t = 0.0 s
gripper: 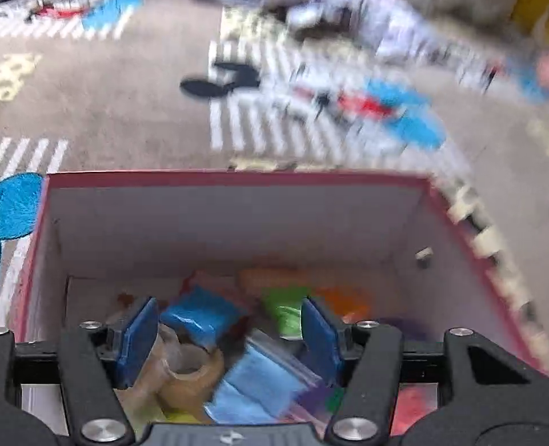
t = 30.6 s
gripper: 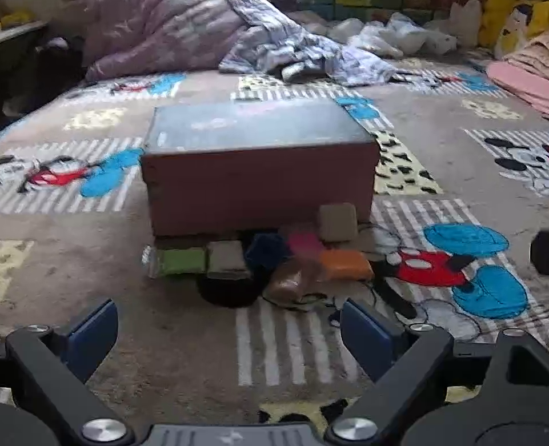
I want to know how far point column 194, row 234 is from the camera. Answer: 52.2 centimeters
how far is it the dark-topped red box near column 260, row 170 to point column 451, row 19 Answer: 178.1 centimeters
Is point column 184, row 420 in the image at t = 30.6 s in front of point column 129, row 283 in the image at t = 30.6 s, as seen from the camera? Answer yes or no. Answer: yes
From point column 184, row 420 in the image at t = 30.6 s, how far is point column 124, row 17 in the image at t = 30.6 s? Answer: 142.0 centimeters
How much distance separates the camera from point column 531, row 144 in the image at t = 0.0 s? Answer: 65.6 centimeters
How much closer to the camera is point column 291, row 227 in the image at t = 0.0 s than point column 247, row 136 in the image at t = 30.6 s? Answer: 18.7 centimeters
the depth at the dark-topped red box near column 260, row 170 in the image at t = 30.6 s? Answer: 48.7 centimeters
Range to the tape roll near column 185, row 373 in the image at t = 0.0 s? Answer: 24.7 centimeters
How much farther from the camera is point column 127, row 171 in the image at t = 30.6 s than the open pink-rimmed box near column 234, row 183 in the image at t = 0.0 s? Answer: 40.9 centimeters
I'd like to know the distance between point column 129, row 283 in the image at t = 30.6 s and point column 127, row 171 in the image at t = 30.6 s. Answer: 29.7 centimeters
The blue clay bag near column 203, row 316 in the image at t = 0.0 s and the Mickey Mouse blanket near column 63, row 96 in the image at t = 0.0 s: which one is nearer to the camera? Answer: the blue clay bag
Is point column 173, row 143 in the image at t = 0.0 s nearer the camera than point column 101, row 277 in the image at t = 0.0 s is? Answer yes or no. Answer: no
